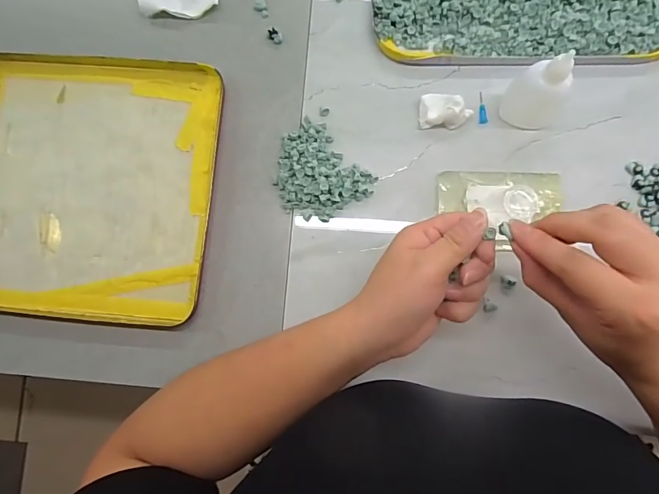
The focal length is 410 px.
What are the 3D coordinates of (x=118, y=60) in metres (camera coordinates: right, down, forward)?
(-0.196, -0.173, 0.387)

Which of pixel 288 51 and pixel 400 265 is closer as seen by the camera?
pixel 400 265

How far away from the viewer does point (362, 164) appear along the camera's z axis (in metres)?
0.373

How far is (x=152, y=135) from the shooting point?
38.9cm

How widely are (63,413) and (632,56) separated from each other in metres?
1.572

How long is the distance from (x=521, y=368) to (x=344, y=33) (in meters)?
0.343

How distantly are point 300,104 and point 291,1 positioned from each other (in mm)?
104

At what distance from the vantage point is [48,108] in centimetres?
39.3

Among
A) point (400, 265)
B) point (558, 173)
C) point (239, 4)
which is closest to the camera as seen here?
point (400, 265)

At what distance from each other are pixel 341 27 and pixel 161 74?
0.176 meters

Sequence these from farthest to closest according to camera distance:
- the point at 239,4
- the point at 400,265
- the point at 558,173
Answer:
the point at 239,4 → the point at 558,173 → the point at 400,265

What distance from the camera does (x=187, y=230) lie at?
378 millimetres

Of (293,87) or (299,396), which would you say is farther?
(293,87)

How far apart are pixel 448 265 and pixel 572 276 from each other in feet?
0.236

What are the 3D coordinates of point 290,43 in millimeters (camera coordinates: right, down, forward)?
(-37, -193, 392)

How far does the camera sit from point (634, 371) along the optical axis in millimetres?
237

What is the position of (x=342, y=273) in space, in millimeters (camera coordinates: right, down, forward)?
(12, 24, 371)

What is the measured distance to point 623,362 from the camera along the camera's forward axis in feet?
0.772

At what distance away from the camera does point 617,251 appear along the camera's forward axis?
208mm

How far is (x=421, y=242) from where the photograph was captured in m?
0.274

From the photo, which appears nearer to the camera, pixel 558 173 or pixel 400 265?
pixel 400 265

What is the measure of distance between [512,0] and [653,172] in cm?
19.6

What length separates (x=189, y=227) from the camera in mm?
378
